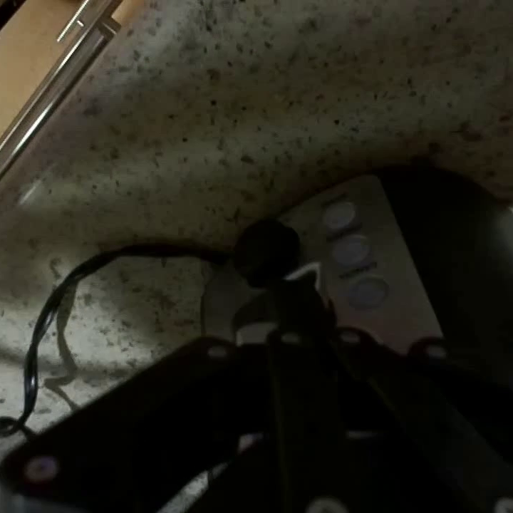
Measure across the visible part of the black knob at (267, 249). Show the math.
Actual size ≈ 2.8 cm
Edges: (238, 271), (294, 231)
Size in the image = sqrt((294 - 238)^2 + (271 - 231)^2) = 69 px
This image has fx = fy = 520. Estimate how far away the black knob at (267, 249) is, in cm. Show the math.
Distance from the camera = focal length * actual size / size in the image = 520 * 2.8 / 69 = 21.1 cm
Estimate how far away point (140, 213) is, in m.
0.253
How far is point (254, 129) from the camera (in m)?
0.225
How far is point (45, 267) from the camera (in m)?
0.276
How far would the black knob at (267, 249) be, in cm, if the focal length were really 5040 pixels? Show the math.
Distance from the camera = focal length * actual size / size in the image = 5040 * 2.8 / 69 = 204.5 cm
